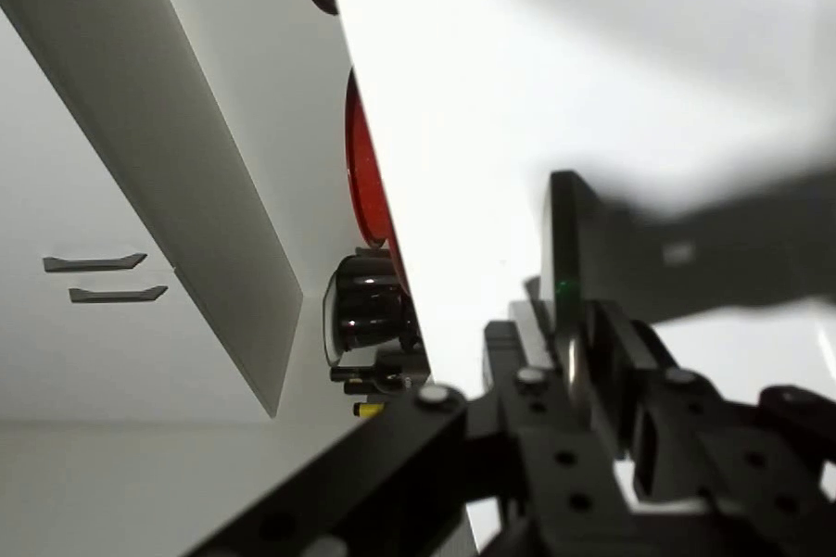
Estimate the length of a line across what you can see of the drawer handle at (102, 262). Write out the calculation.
Real size: about 16.0 cm
Endpoints: (43, 265), (142, 261)
Apparent size = sqrt((142 - 43)^2 + (265 - 261)^2) = 99 px
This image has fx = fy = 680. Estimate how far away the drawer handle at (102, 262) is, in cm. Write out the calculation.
Distance from the camera = focal length * real size / apparent size = 680 * 16.0 / 99 = 109.9 cm
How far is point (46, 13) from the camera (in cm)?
77.1
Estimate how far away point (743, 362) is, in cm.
19.2
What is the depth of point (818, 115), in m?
0.135
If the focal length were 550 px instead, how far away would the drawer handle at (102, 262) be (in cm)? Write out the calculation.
Distance from the camera = focal length * real size / apparent size = 550 * 16.0 / 99 = 88.9 cm
